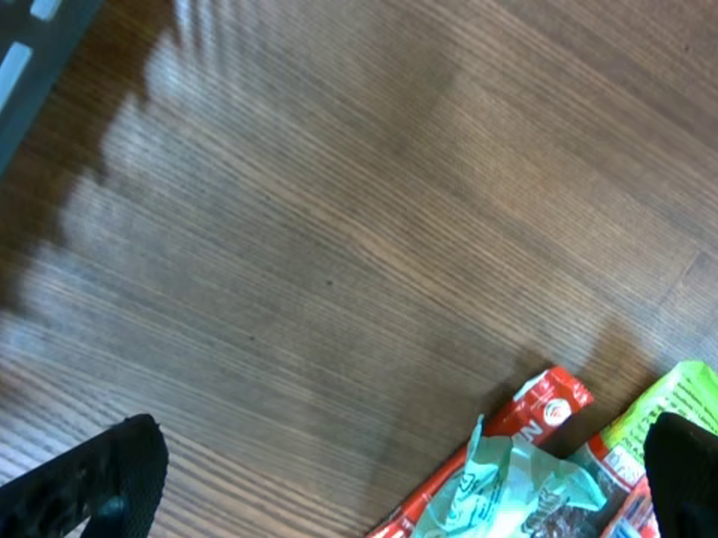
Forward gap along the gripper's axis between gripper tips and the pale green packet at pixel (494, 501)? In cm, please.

7.5 cm.

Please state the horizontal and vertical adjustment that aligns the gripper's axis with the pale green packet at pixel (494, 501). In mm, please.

38 mm right / 113 mm down.

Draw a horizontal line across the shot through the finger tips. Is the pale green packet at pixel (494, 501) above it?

No.

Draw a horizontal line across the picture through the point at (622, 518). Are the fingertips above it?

Yes.

